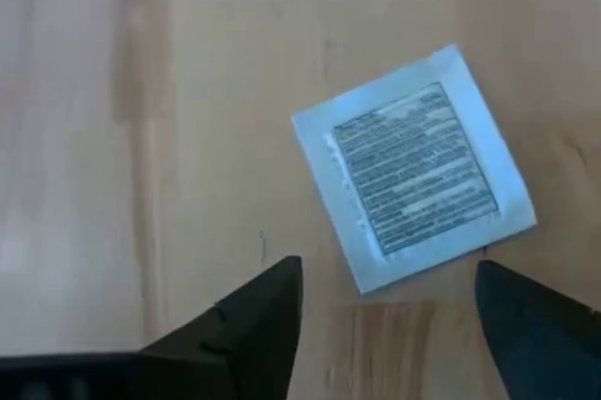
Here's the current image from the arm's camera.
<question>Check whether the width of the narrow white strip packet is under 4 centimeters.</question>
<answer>no</answer>
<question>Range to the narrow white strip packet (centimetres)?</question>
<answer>11.4</answer>
